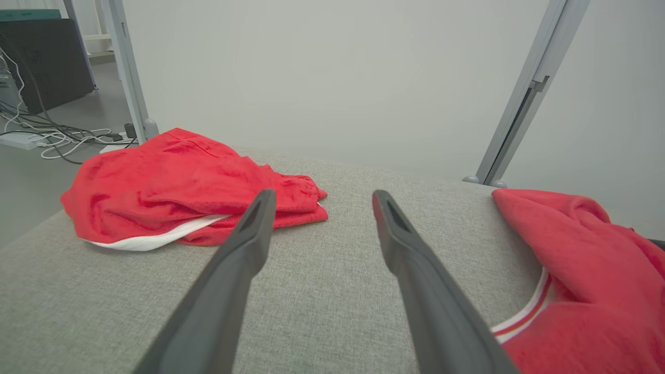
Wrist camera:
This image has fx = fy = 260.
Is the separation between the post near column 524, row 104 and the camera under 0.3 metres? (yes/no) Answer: No
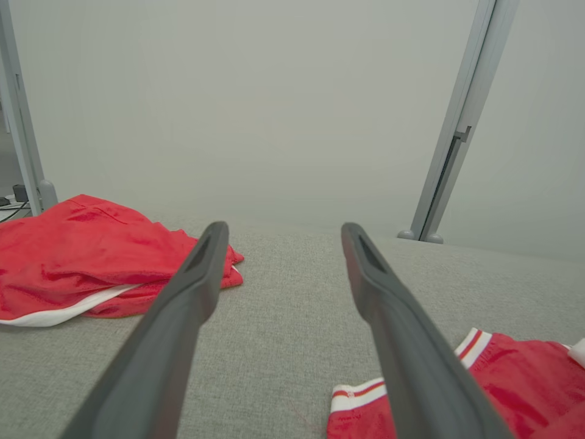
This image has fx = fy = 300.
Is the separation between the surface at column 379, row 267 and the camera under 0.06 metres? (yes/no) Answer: No
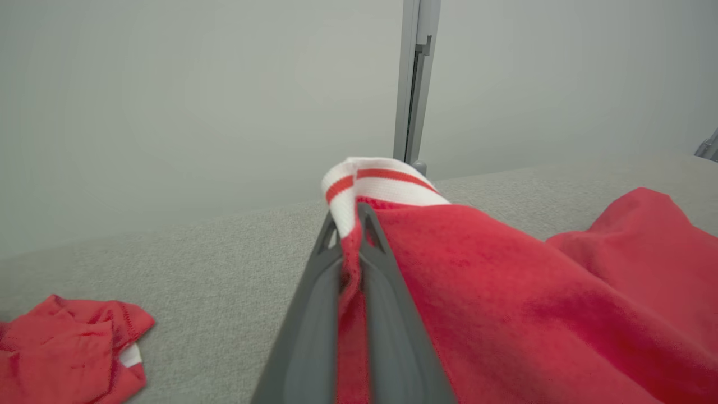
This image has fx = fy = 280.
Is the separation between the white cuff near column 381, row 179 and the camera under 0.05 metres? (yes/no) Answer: No
